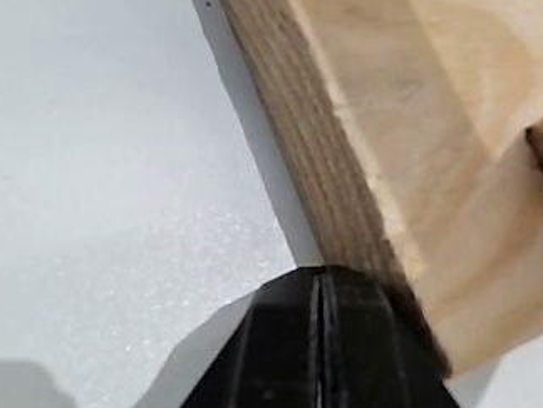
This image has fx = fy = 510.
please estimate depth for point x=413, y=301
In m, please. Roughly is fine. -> Depth: 0.08 meters.
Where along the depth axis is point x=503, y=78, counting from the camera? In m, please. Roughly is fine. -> Maybe 0.10 meters.
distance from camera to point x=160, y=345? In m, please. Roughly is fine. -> It's roughly 0.09 meters from the lens.
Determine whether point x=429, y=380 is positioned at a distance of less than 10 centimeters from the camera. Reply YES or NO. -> YES
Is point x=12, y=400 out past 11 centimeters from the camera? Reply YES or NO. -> NO
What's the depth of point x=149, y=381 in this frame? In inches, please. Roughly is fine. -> Roughly 4 inches.
